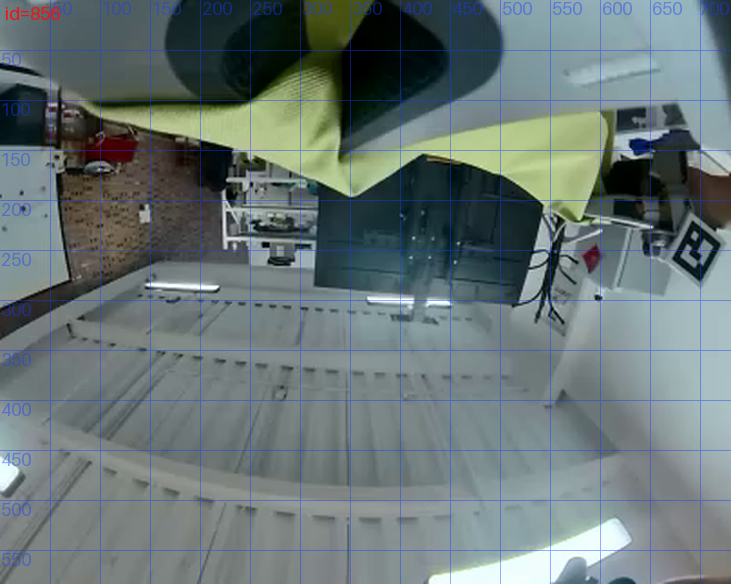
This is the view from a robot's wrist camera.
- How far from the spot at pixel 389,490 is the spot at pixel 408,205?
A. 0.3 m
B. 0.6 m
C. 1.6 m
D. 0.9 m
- C
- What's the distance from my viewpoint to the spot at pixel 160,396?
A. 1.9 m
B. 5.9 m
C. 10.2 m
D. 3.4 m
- A
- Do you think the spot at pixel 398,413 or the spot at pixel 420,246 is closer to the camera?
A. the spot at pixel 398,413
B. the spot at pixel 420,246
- B
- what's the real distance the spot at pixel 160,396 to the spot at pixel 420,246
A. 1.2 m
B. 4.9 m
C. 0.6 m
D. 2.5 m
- D
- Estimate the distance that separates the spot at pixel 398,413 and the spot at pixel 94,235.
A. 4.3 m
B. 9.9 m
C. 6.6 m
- A
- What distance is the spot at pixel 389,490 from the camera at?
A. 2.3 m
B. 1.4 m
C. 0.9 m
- B
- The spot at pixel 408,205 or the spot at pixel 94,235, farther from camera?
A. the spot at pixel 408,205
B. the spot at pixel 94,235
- B
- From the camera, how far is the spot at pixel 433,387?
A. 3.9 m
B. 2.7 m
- B
